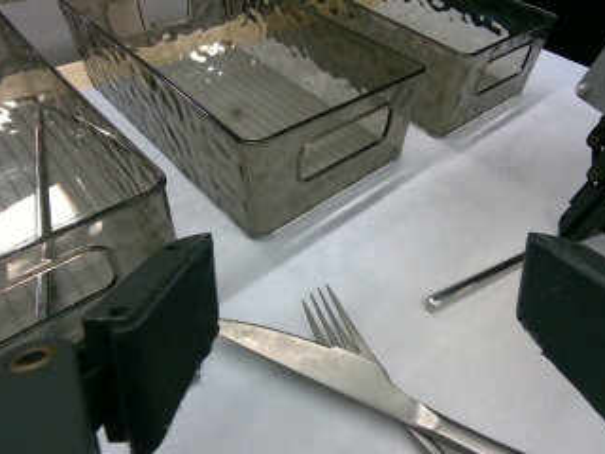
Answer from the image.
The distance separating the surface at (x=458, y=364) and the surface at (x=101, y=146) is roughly 23.9 centimetres.
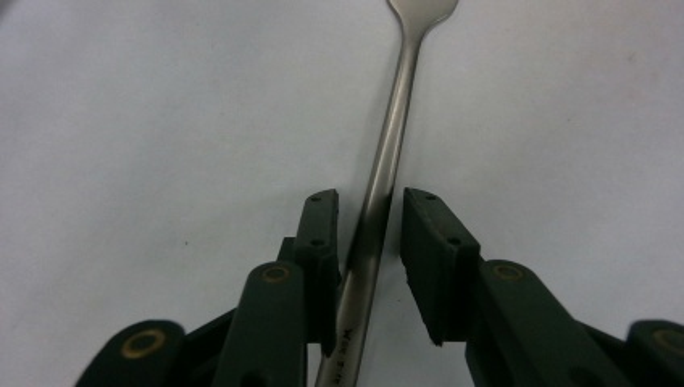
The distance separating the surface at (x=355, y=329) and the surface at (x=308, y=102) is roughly 6.8 centimetres.
